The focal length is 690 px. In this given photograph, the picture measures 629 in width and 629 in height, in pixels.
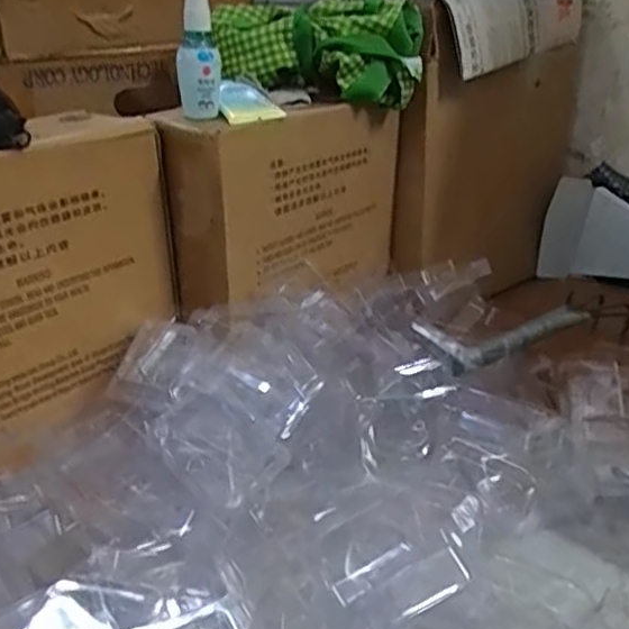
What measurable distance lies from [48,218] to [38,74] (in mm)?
267

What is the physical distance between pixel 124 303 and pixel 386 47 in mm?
365

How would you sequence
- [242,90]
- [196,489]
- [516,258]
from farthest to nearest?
[516,258] → [242,90] → [196,489]

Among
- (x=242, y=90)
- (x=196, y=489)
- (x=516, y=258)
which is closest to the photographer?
(x=196, y=489)

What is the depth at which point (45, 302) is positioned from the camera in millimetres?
577

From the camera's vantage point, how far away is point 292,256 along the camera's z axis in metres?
0.710

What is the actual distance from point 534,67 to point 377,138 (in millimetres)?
268

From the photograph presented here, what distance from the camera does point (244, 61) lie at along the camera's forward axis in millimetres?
714

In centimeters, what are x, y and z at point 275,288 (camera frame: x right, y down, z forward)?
(-3.9, -2.7, 69.7)

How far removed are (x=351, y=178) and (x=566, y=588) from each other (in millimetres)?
451

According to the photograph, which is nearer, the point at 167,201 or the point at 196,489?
the point at 196,489

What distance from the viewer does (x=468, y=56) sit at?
74.6cm

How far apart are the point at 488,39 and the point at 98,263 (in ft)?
1.593

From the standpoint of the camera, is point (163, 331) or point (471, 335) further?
point (471, 335)

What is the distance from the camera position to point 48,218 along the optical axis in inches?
21.83

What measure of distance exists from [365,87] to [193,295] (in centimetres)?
27.7

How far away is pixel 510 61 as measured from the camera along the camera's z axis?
2.610 feet

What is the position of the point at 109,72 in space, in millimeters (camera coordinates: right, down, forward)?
(-233, -275, 774)

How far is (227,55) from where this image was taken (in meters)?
0.722

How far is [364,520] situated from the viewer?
1.718ft

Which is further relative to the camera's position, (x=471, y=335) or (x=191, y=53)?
(x=471, y=335)

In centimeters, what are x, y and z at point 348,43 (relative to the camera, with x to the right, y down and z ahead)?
(3.4, -27.1, 68.7)

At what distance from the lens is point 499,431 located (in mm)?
588
